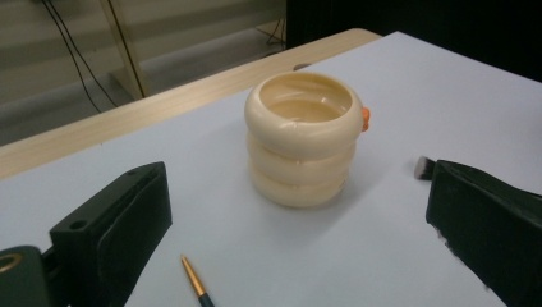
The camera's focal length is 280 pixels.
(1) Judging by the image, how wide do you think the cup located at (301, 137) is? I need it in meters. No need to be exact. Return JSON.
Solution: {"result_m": 0.10}
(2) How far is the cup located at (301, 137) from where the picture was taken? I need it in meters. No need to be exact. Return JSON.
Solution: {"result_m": 0.21}
